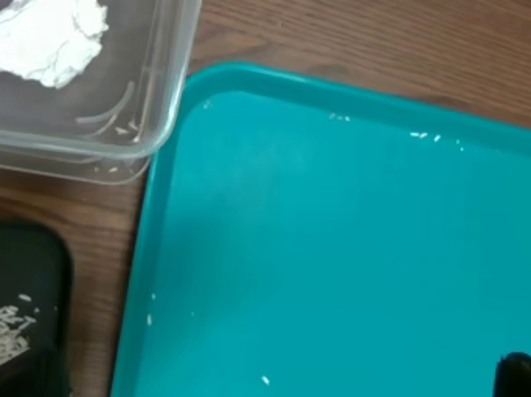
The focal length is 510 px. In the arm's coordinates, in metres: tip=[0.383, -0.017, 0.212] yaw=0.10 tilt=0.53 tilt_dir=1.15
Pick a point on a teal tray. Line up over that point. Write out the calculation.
Teal tray: pixel (379, 238)
Where the gripper would land: (179, 249)
Error right in the image ≈ 0.131 m
Error up in the image ≈ 0.005 m
Image right, in the arm's axes = (cos(yaw), sin(yaw)) = (cos(0.10), sin(0.10)) = (0.995, 0.100)
Image up, in the arm's axes = (-sin(yaw), cos(yaw)) = (-0.100, 0.995)
Move = error right * image right + error up * image up = 0.131 * (0.995, 0.100) + 0.005 * (-0.100, 0.995) = (0.130, 0.018) m
New position = tip + move = (0.383, -0.017) + (0.130, 0.018) = (0.513, 0.001) m
Length of the move = sqrt(0.130^2 + 0.018^2) = 0.131 m
Lined up already (within 0.02 m)? 0.131 >= 0.02, so no
